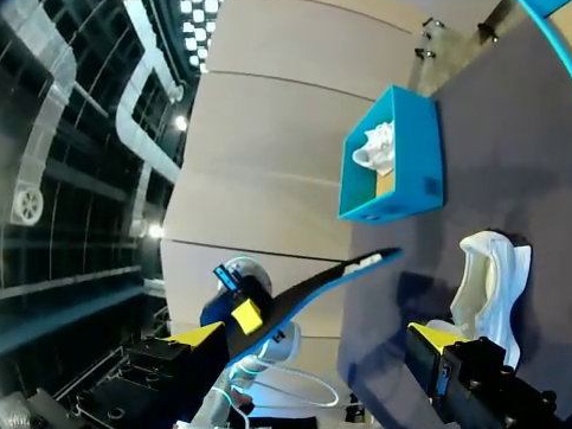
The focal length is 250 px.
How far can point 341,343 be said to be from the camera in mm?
966

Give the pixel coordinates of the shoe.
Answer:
[492,289]

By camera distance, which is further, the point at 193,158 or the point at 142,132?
the point at 142,132

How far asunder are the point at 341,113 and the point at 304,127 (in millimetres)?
343

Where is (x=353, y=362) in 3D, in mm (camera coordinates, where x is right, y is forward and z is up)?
(247, 810, -564)

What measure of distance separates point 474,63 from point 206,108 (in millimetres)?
1928

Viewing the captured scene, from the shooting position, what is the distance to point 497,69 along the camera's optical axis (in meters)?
0.308

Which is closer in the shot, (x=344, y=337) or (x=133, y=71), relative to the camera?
(x=344, y=337)

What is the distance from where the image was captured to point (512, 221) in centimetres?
29.0

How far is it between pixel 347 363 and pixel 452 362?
0.996 metres

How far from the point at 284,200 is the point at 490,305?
69.27 inches

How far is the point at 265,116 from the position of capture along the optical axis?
1.932 metres

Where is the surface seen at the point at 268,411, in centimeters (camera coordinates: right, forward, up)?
(-22.3, 171.6, -173.8)

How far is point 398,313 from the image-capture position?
0.598 metres

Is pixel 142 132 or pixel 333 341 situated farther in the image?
pixel 142 132

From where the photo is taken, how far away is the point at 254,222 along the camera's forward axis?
6.084 ft

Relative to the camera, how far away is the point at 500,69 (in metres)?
0.301

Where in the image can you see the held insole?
[319,285]

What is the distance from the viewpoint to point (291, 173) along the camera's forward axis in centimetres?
202.8
